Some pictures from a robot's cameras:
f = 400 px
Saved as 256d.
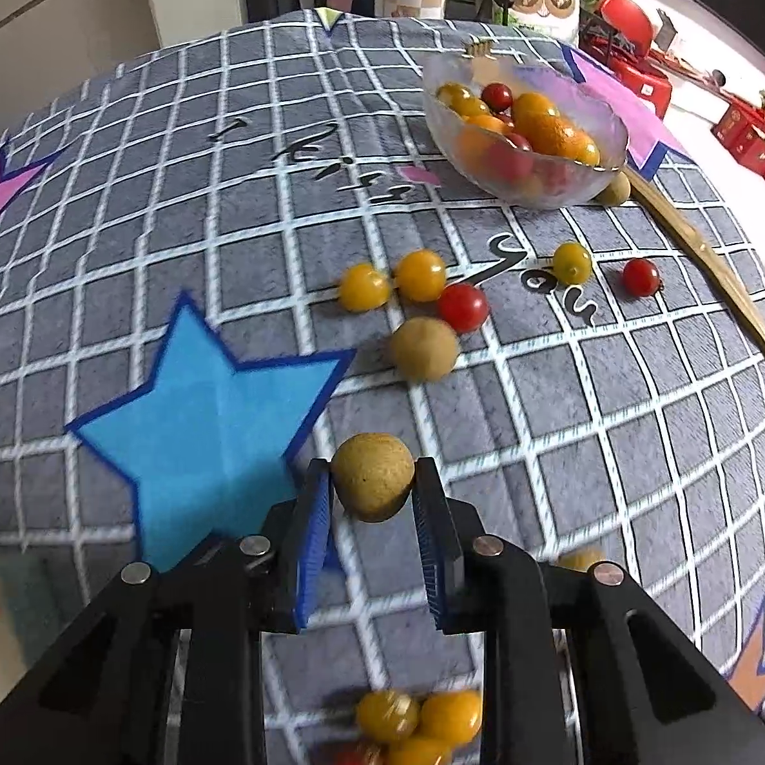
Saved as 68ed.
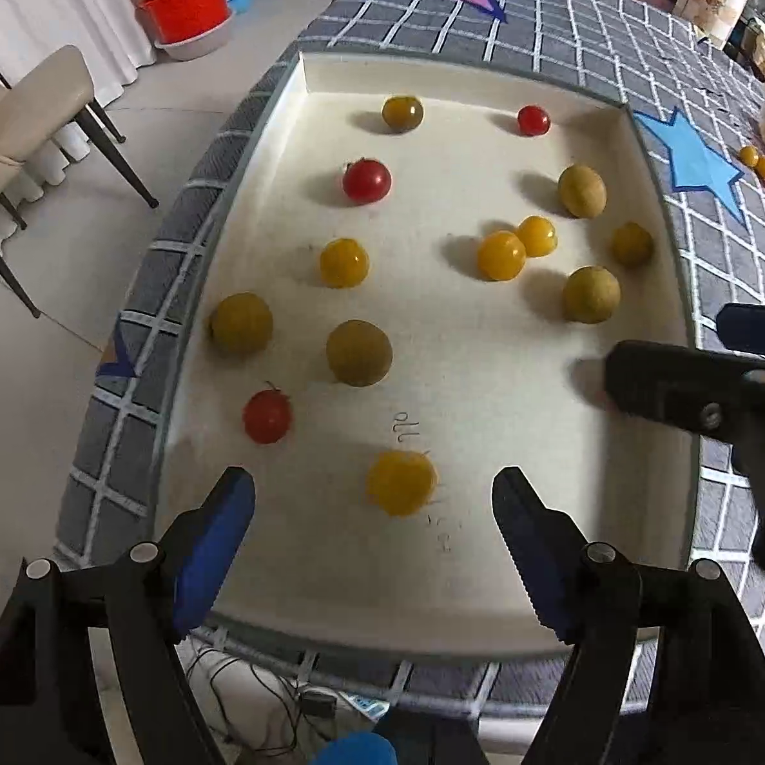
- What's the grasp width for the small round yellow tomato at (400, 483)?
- 2.4 cm.
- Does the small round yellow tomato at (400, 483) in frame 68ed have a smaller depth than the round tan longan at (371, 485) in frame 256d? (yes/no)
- No.
